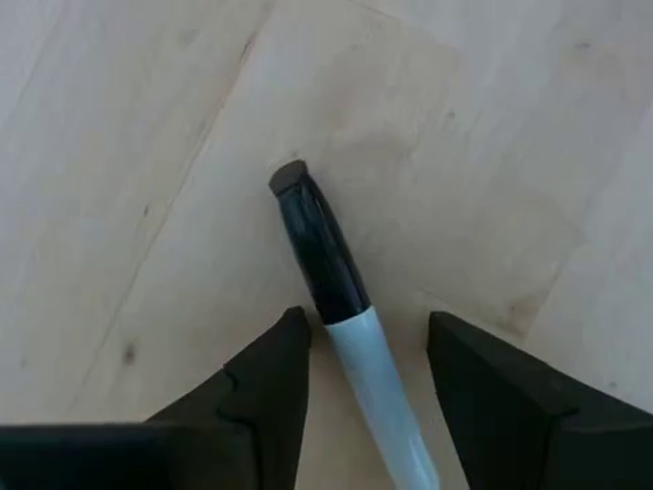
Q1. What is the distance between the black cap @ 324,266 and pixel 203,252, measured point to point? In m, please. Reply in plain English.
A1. The 3D distance between the black cap @ 324,266 and pixel 203,252 comes to 0.029 m.

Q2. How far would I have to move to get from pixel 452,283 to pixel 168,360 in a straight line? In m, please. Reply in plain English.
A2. The estimated distance from pixel 168,360 to pixel 452,283 is 0.070 m.

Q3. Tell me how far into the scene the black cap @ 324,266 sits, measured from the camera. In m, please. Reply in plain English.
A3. Seen from the camera, the black cap @ 324,266 lies at a depth of 0.096 m.

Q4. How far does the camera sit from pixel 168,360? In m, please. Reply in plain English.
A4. Pixel 168,360 has a depth from the camera of 0.104 m.

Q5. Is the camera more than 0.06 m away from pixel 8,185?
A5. Yep.

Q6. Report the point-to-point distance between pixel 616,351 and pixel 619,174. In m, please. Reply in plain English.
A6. Going straight from pixel 616,351 to pixel 619,174 covers 0.042 m.

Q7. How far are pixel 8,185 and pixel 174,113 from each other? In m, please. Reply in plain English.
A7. The distance of pixel 8,185 from pixel 174,113 is about 0.044 m.

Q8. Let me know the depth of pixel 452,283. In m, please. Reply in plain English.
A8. The range from the camera to pixel 452,283 is 0.104 m.

